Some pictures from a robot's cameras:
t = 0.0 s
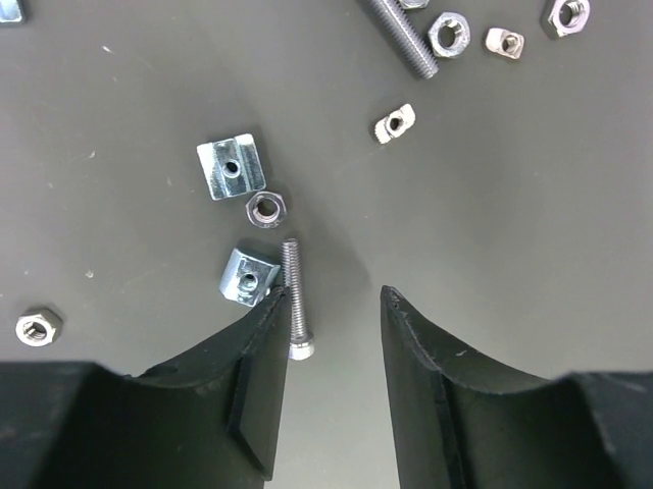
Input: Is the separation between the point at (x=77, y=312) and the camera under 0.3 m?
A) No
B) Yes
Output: B) Yes
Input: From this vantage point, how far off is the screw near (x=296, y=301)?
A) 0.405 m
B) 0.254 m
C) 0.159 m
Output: C) 0.159 m
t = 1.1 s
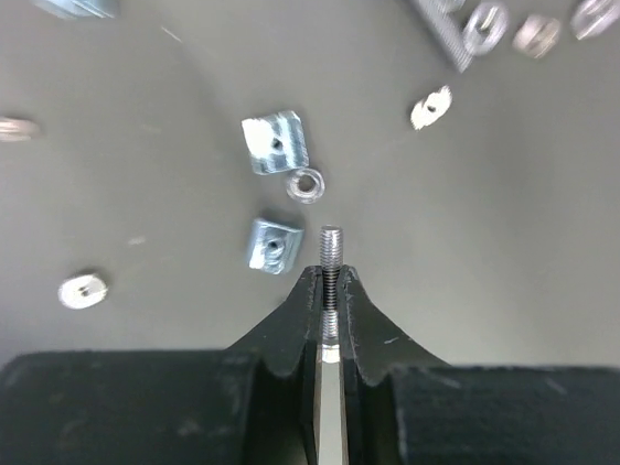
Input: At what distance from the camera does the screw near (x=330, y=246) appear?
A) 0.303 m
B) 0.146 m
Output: B) 0.146 m
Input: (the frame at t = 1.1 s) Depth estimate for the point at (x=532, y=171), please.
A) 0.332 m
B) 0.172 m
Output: B) 0.172 m
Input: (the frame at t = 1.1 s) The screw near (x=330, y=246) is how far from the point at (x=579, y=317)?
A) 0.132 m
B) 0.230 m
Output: A) 0.132 m
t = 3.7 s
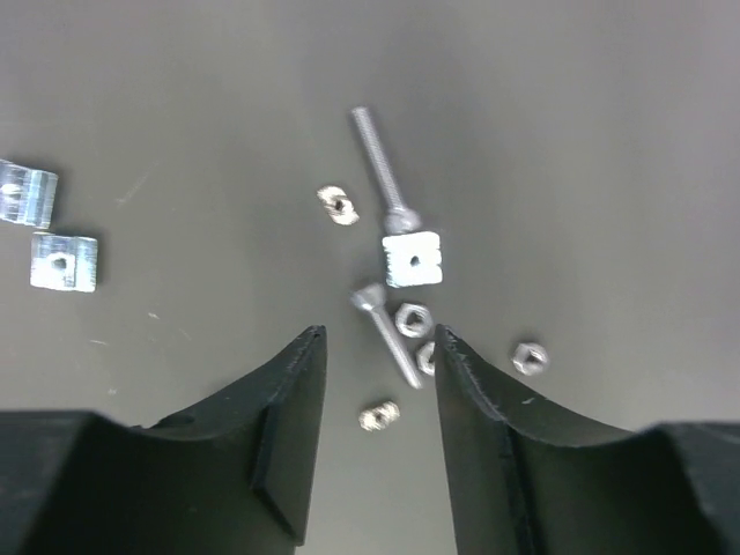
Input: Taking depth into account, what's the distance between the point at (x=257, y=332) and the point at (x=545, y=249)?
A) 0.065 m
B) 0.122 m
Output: B) 0.122 m
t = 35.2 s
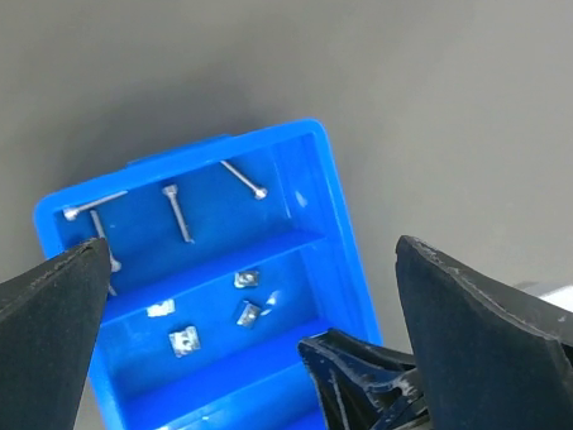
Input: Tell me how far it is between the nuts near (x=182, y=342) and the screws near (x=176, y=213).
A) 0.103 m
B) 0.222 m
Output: A) 0.103 m
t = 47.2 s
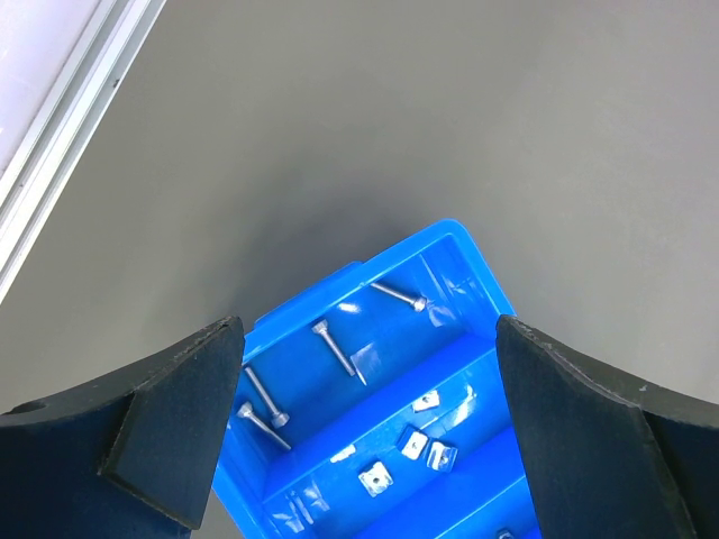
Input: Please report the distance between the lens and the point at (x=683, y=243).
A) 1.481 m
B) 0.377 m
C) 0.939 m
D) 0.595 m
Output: B) 0.377 m
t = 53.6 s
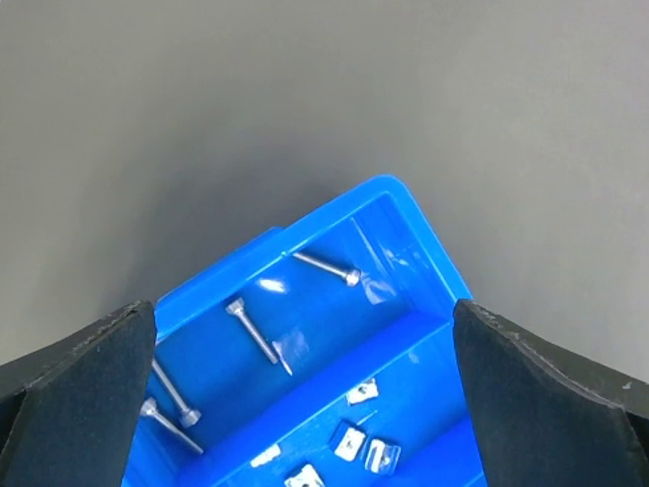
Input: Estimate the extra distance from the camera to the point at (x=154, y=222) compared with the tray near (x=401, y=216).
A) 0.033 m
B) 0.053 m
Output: B) 0.053 m
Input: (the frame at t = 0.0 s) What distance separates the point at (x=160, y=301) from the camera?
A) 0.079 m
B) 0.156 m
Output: B) 0.156 m
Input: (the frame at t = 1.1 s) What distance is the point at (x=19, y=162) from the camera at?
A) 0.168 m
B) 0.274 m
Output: A) 0.168 m
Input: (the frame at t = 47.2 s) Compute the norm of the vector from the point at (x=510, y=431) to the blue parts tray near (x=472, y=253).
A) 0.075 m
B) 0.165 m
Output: B) 0.165 m
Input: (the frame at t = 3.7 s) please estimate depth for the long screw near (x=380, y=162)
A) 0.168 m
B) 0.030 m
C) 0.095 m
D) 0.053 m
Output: A) 0.168 m
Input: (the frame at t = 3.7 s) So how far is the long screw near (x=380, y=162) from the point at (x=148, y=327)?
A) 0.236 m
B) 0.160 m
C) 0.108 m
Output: C) 0.108 m
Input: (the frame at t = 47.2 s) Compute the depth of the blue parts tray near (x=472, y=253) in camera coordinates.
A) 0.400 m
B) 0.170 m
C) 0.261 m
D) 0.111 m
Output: C) 0.261 m
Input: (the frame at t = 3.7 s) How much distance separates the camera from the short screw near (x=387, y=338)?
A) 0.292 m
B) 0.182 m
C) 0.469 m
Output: B) 0.182 m
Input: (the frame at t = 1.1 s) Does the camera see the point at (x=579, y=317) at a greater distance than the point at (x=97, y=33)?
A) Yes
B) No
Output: A) Yes
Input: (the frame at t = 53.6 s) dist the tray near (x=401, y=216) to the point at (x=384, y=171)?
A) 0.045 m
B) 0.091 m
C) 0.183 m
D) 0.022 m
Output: B) 0.091 m
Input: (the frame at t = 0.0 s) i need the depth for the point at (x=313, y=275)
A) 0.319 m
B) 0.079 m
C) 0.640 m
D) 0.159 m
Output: D) 0.159 m
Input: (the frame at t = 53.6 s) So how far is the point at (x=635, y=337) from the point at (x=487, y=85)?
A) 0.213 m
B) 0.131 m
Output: A) 0.213 m
